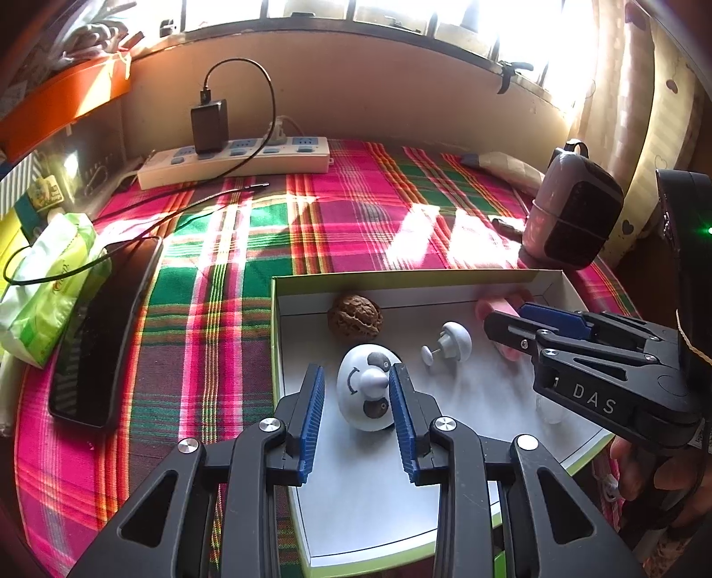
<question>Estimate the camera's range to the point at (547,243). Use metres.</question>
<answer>approx. 0.231 m</answer>
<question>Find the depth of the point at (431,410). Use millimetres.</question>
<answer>approx. 86 mm</answer>
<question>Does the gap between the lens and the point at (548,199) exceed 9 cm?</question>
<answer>yes</answer>
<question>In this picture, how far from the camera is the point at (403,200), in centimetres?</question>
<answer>approx. 28.8 cm</answer>
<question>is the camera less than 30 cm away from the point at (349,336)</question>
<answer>yes</answer>
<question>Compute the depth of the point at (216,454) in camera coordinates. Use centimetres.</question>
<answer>approx. 6.6 cm</answer>
